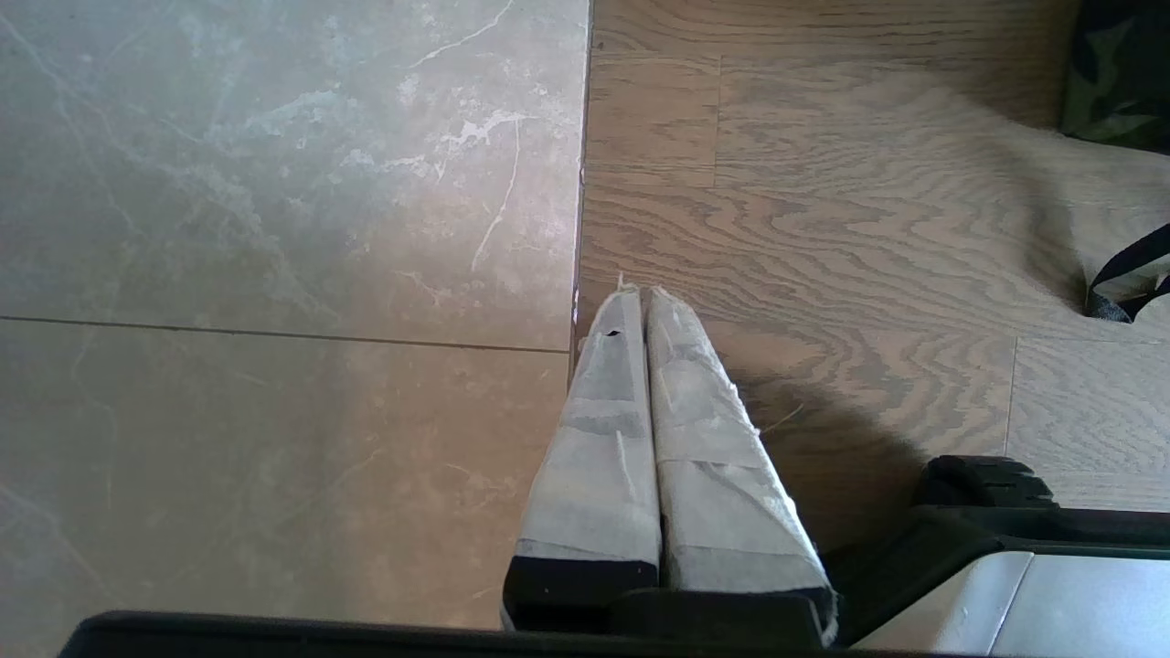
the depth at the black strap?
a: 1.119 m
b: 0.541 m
b
